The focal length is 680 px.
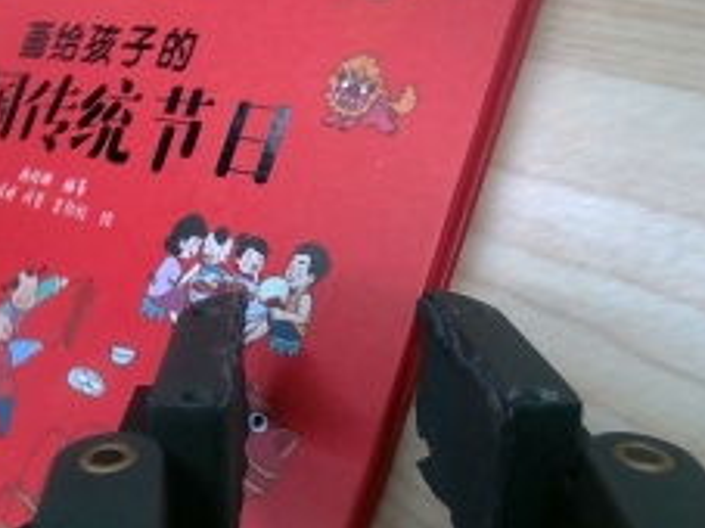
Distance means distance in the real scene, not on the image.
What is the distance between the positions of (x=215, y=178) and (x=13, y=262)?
0.187 ft

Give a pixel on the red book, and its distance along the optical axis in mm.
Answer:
(88, 169), 140 mm

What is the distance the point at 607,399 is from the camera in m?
0.104

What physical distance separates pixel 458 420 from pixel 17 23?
0.501ft

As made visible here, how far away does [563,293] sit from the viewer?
11.0 centimetres

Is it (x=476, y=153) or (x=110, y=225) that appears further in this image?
(x=110, y=225)

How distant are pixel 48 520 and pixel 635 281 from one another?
0.289ft

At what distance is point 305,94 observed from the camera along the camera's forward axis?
4.56 inches

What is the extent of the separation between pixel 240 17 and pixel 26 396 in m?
0.086

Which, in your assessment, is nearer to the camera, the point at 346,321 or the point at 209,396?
the point at 209,396

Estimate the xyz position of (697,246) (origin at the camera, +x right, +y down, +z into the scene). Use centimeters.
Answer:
(5.0, -0.2, 10.5)

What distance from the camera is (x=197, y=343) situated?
0.262ft

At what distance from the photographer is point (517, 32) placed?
4.64 inches

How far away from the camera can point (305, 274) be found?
105 millimetres

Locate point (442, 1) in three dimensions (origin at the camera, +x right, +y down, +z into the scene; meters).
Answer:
(0.013, -0.040, 0.107)

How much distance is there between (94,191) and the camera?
136mm

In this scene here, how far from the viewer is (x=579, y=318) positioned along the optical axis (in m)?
0.108

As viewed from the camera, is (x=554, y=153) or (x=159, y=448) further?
(x=554, y=153)
